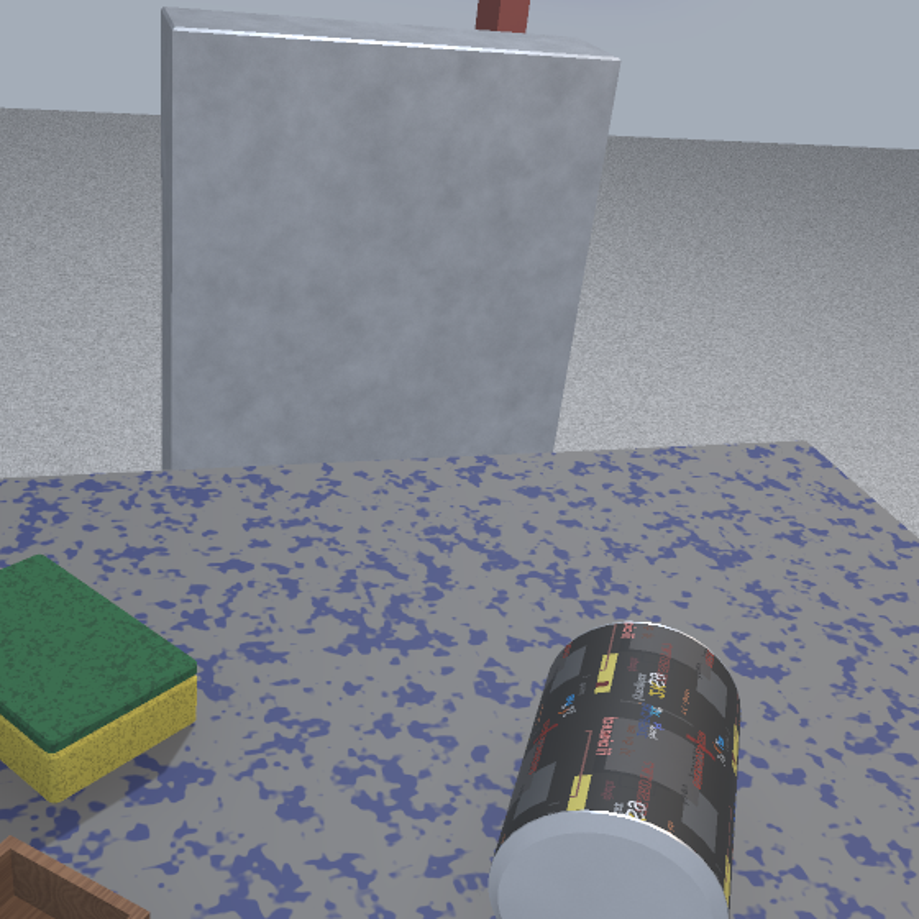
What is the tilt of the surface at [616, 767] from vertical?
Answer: 81 deg.
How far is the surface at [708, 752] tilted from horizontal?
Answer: 38 deg.
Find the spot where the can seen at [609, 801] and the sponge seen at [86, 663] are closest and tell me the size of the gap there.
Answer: 130 mm.
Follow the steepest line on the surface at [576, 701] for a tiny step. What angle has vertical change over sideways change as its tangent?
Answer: 38 deg.
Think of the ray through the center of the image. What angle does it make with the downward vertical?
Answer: 62 deg.
